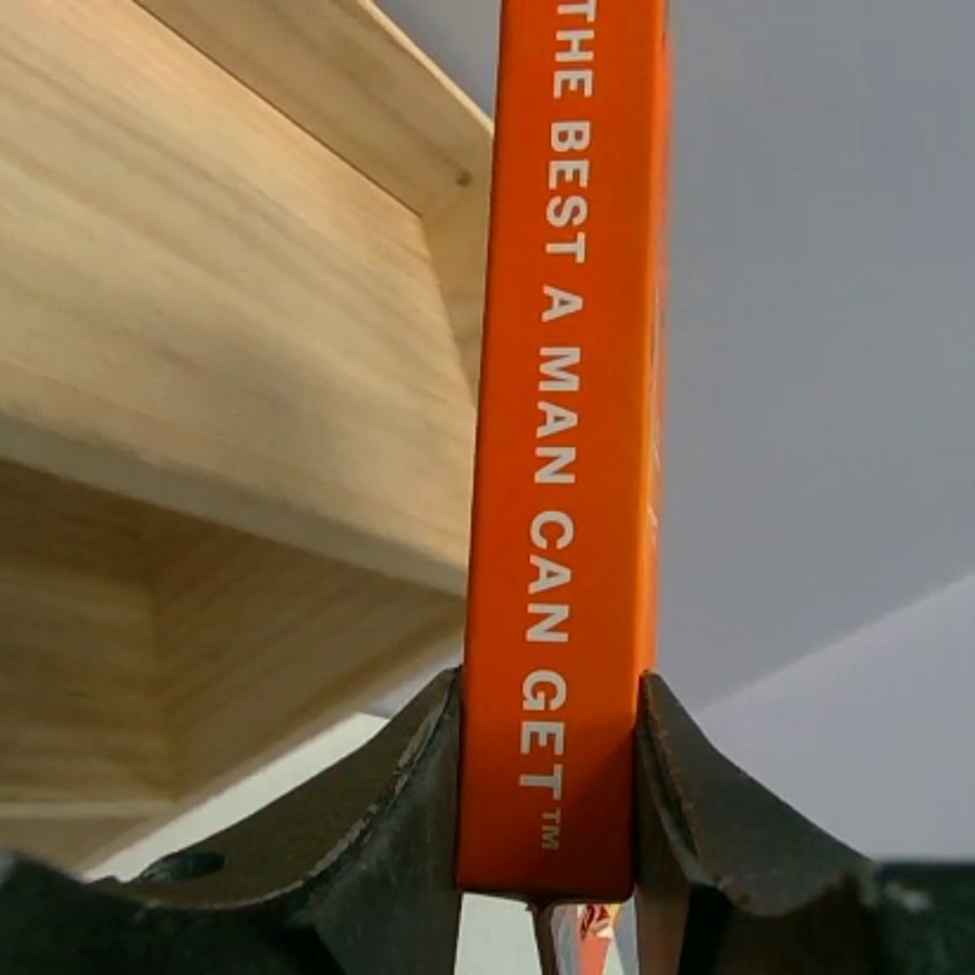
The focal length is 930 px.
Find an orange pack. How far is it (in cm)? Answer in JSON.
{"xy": [571, 401], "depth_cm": 12.8}
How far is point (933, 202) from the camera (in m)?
0.543
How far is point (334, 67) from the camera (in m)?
0.347
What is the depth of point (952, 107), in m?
0.491
